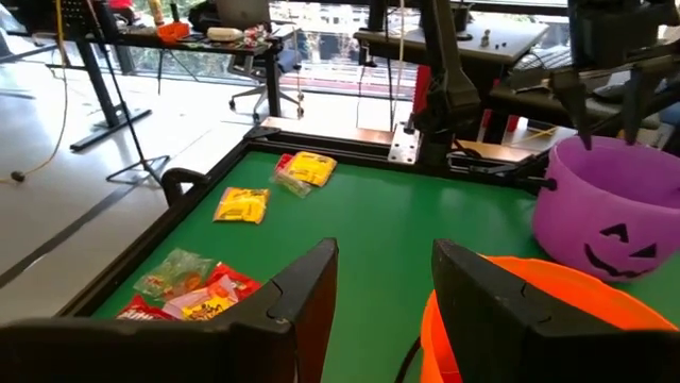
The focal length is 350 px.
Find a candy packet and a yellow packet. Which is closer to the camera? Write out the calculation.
Candy packet: pixel (175, 277), depth ≈ 40.7 cm
Yellow packet: pixel (241, 206), depth ≈ 52.6 cm
Compare the depths: 40.7 < 52.6
Closer: candy packet
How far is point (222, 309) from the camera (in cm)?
35.6
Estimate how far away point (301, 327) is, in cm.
6.2
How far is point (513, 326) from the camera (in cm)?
6.1
